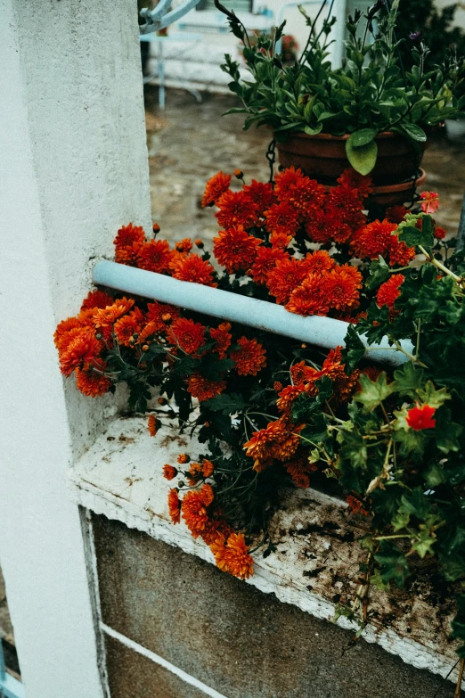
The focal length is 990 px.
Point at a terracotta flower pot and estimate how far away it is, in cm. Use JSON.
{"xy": [335, 158], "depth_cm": 145.1}
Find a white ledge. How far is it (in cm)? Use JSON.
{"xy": [294, 536], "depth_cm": 130.7}
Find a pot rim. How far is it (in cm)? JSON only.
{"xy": [346, 135], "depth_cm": 142.6}
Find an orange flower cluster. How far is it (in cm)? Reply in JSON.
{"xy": [209, 522], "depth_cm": 127.2}
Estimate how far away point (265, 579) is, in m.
1.273
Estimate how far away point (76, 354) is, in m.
1.278
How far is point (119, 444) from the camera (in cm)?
148.0
